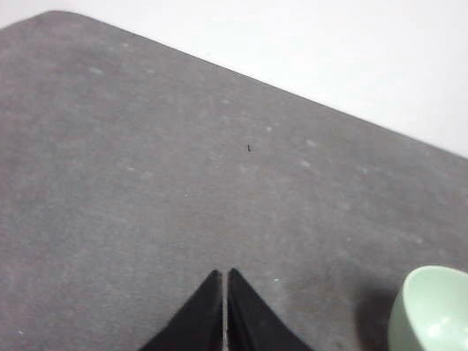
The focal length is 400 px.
Q1. pointing at the green bowl near (x=445, y=319): required horizontal and vertical move
Report lengths in inches.
A1. right: 6.5 inches / down: 5.1 inches

Q2. How far forward along the gripper's axis does the green bowl near (x=445, y=319) sit relative to the gripper's fingertips in inches?
A2. 5.7 inches

